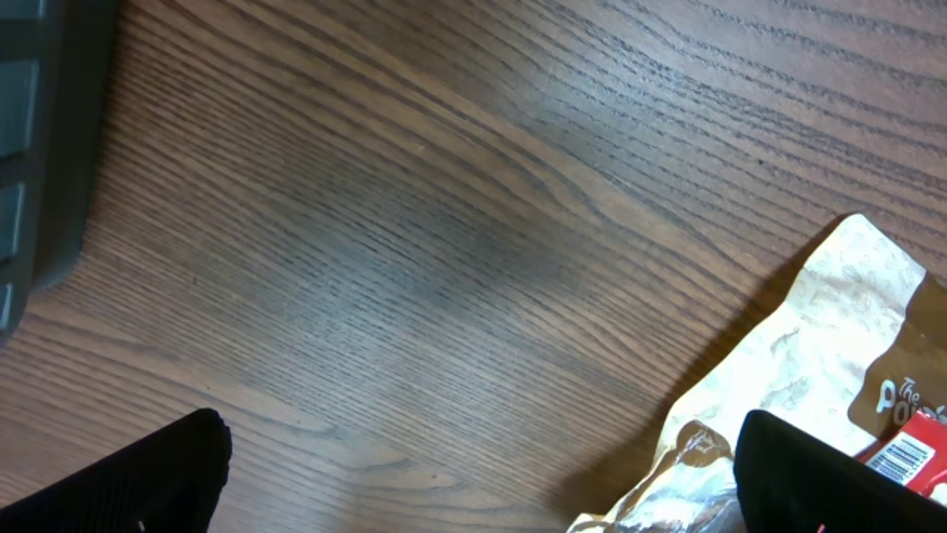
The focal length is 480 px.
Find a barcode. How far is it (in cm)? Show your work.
Location: (906, 453)
Endpoints: (888, 444), (916, 472)
Size in the image = sqrt((916 - 888)^2 + (472 - 444)^2) = 40 px
True size ≈ 1.5 cm
Distance from the camera = focal length * true size / size in the image = 480 * 1.5 / 40 = 18.0 cm
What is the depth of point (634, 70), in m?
0.16
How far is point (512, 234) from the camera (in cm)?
18.9
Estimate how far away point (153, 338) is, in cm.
21.5
